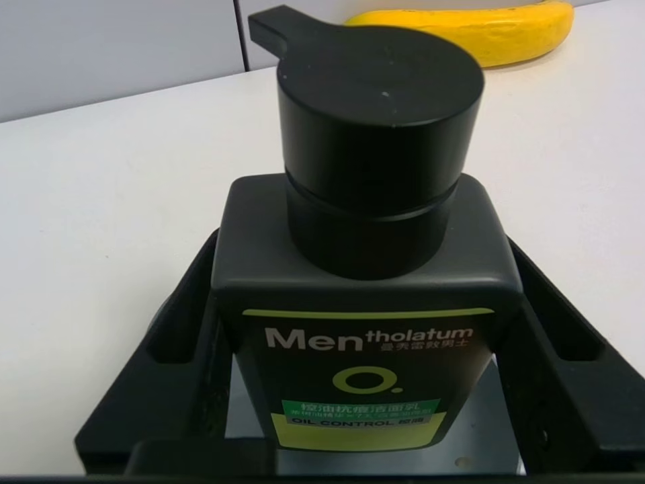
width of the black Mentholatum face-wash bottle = 2.5 in
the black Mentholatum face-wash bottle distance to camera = 3.3 in
